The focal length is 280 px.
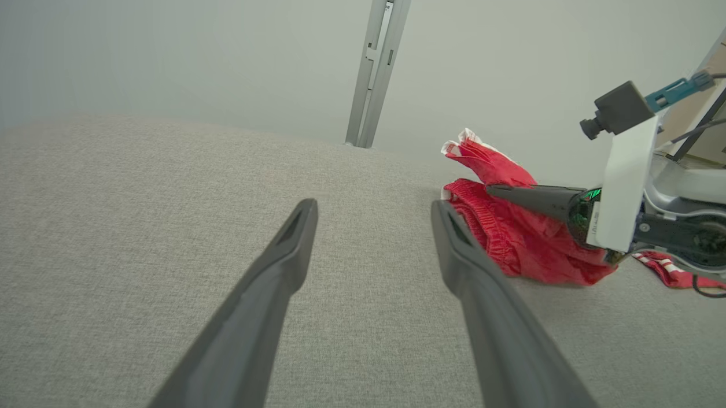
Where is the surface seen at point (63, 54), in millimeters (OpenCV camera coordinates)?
(-686, -343, 596)

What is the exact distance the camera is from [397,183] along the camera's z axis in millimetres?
389

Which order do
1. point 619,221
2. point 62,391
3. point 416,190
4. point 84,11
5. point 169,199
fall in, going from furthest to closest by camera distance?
point 84,11 → point 416,190 → point 169,199 → point 619,221 → point 62,391

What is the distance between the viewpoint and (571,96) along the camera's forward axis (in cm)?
78.7

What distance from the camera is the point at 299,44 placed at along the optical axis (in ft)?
2.126

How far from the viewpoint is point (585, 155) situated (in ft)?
3.009

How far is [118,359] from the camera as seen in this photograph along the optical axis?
16.5 cm

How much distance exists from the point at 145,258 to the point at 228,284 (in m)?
0.069

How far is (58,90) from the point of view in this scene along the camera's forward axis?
25.15 inches

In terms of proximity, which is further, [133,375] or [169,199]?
[169,199]

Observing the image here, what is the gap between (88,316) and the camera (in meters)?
0.177

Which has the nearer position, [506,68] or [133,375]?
[133,375]

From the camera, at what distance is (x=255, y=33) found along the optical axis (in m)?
0.624

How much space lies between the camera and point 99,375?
0.515 ft

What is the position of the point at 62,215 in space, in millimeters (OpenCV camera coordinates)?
(-255, 10, 230)

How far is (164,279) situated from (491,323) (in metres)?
0.227

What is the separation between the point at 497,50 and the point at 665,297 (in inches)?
24.56

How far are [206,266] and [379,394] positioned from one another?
0.518ft

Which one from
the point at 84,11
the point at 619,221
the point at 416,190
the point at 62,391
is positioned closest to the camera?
the point at 62,391

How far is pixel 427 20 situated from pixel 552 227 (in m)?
0.591

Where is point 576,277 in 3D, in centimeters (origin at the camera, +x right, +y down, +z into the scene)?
(21.1, 7.3, 27.5)

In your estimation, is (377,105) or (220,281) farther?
(377,105)

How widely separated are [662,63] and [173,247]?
48.78 inches
